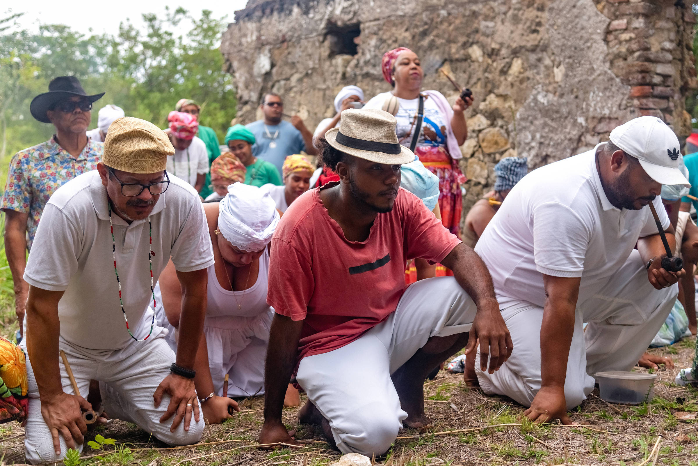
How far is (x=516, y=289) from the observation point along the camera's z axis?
10.8 feet

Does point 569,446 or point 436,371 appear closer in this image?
point 569,446

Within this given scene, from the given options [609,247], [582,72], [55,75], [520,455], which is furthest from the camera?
[55,75]

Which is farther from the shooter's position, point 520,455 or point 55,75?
point 55,75

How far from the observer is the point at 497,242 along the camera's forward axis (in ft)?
11.0

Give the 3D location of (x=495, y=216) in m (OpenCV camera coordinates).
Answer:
(0.79, -0.09, 3.43)

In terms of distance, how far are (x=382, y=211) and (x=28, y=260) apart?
55.6 inches

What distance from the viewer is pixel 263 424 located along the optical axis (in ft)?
9.01

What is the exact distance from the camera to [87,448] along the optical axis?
283 cm

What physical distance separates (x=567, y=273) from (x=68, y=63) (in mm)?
21221

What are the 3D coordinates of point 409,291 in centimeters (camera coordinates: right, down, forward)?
(28, 27, 296)

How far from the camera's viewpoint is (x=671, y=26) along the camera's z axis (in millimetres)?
5457

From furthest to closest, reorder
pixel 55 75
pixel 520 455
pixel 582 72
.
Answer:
1. pixel 55 75
2. pixel 582 72
3. pixel 520 455

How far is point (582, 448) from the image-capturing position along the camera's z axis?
2.58 meters

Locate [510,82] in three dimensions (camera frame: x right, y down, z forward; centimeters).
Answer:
(156, -146, 618)

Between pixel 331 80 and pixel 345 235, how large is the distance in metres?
5.36

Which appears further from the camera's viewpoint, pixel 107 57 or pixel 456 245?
pixel 107 57

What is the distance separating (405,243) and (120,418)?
1637mm

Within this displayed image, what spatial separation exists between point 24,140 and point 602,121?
18.0m

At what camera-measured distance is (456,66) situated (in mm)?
6531

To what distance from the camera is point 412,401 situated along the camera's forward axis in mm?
2943

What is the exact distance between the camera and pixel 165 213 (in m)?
2.72

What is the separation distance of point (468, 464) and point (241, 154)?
12.8 ft
